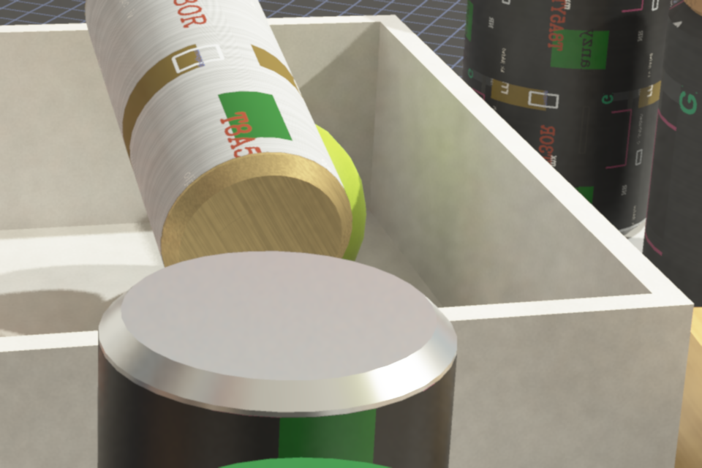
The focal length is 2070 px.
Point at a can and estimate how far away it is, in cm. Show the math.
Pixel: (216, 130)
Edge pixels: (129, 156), (304, 100)
Apparent span = √((304 − 129)² + (156 − 100)²) = 184 px
Physical span ≈ 5.2 cm
Distance = focal length × physical span ÷ apparent span = 2070 × 5.2 ÷ 184 = 58.5 cm
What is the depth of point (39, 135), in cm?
71.7
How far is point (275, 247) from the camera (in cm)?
55.8
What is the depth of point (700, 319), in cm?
58.4
